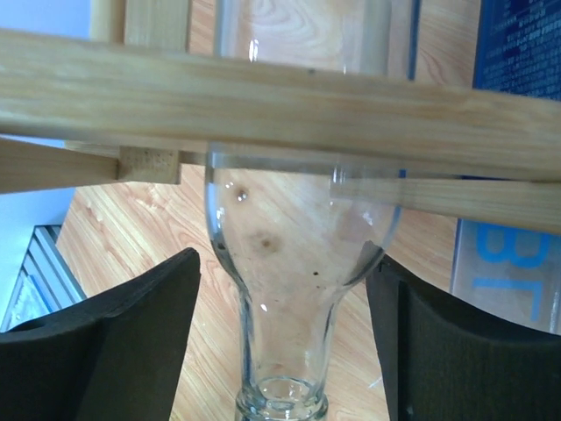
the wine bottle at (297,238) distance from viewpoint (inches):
3.8
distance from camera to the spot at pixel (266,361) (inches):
4.3
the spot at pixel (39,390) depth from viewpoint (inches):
2.3
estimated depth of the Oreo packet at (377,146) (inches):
can't see any Oreo packet
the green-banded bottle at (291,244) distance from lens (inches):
no green-banded bottle in view
